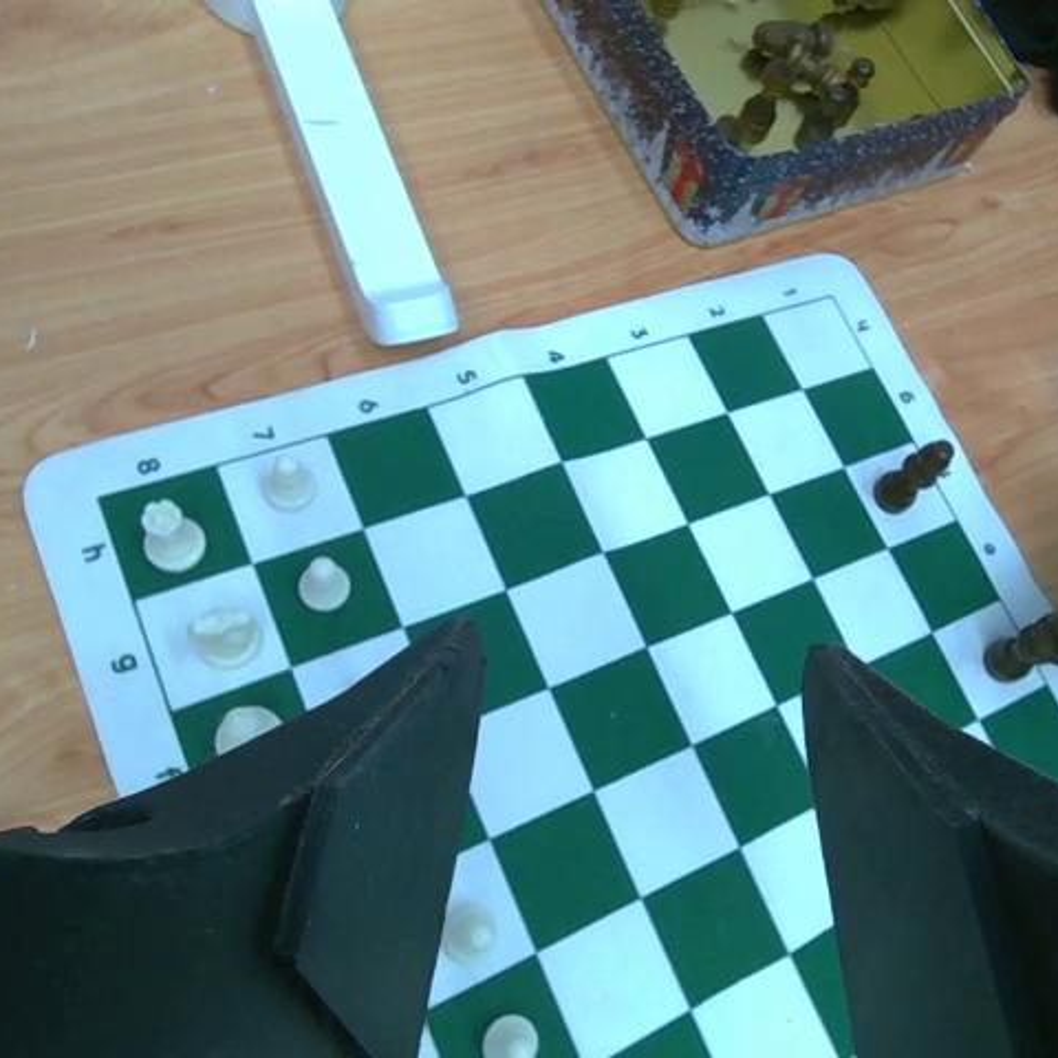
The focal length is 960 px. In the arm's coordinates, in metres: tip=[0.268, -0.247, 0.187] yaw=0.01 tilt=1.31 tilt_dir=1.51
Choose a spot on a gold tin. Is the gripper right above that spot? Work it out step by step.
Gold tin: at (799, 91)
Spot straight below the gripper: (502, 812)
Offset right in the picture ≈ 0.110 m
Offset up in the picture ≈ 0.331 m
Picture right, in the arm's axes = (cos(yaw), sin(yaw)) = (cos(0.01), sin(0.01)) = (1.000, 0.010)
Picture up, in the arm's axes = (-sin(yaw), cos(yaw)) = (-0.010, 1.000)
Move = offset right * picture right + offset up * picture up = 0.110 * (1.000, 0.010) + 0.331 * (-0.010, 1.000) = (0.107, 0.332) m
Target = tip + move = (0.268, -0.247) + (0.107, 0.332) = (0.375, 0.085) m
Length of the move = sqrt(0.107^2 + 0.332^2) = 0.349 m
Lined up (within 0.02 m)? 0.349 >= 0.02, so no
